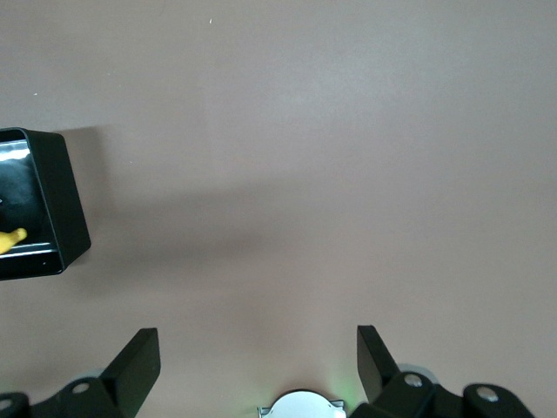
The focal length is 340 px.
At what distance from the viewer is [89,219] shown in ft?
2.11

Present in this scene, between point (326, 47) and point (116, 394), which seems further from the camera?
point (326, 47)

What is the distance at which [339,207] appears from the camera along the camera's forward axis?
62.8cm

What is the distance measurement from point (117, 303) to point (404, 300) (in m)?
0.58

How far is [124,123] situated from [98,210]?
0.17 meters

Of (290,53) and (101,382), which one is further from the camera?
(290,53)

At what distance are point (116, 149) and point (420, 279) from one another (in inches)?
24.68

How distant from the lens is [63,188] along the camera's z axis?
0.58 m

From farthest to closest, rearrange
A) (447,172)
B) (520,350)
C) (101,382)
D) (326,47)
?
(520,350)
(447,172)
(326,47)
(101,382)

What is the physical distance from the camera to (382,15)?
1.807 feet

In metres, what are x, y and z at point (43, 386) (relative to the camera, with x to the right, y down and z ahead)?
(-0.525, 0.388, 0.737)

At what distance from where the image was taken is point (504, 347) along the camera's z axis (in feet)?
2.25

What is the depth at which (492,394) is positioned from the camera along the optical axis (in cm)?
9.3

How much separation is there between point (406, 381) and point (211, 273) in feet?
1.94

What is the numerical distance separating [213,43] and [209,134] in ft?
0.50

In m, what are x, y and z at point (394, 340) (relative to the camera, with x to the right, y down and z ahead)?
(0.234, 0.268, 0.689)

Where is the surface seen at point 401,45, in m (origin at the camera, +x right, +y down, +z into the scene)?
(0.203, -0.276, 0.561)

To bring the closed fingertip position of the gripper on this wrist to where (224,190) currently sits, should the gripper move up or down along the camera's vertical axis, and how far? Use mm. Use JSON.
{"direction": "up", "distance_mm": 97}

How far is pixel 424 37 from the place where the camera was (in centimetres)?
55.7

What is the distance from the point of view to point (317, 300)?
26.47 inches

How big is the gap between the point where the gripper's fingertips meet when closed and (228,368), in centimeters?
62.6

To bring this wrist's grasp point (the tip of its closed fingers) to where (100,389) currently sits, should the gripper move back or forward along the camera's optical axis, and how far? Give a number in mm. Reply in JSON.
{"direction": "back", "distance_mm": 61}

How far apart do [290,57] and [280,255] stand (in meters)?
0.36

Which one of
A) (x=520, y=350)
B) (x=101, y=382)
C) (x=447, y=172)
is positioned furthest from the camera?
(x=520, y=350)

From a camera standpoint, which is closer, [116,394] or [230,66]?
[116,394]

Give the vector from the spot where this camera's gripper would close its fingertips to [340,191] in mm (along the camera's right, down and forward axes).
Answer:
(121, -95, 456)

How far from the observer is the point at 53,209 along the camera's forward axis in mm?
544
